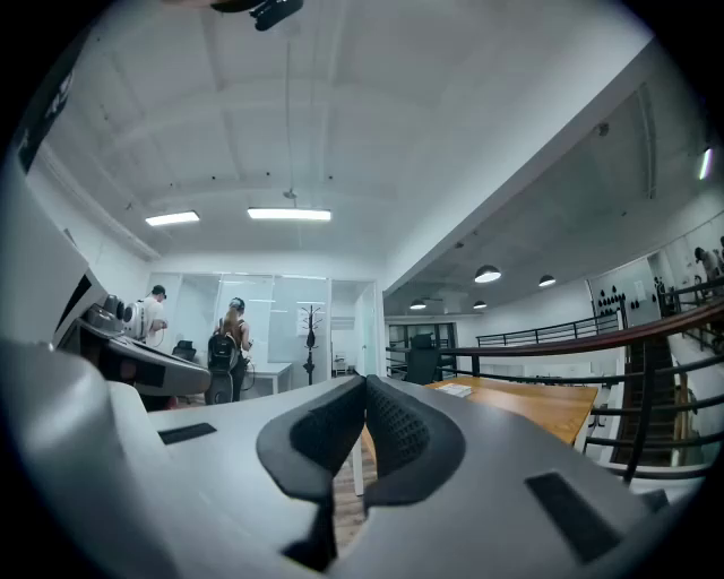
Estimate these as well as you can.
How far does point (234,183) sit from point (303,293)?
[1] 2.60m
[2] 5.26m
Answer:
[1]
Say the depth of point (379,192).
[1] 3.13m
[2] 5.57m
Answer:
[1]
How far do you reckon point (394,181) is from point (514,394)?
[1] 2.47m
[2] 1.75m
[3] 3.50m
Answer:
[3]
Is point (394,181) more than 4m from where the picture was taken?
[1] Yes
[2] No
Answer:
[2]
What's the distance from my viewpoint to point (399,279)?
[1] 6.72m
[2] 3.20m
Answer:
[2]
